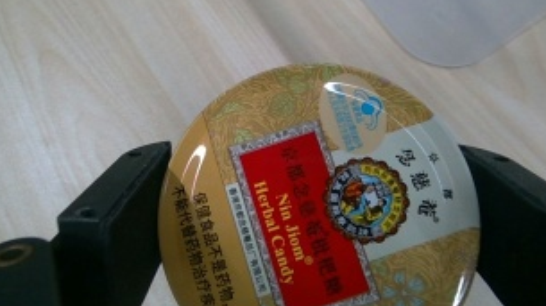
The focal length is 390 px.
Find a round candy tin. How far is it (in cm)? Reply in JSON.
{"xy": [321, 231], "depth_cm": 7.8}
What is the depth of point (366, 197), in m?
0.08
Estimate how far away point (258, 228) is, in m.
0.08
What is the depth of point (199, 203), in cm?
8.0
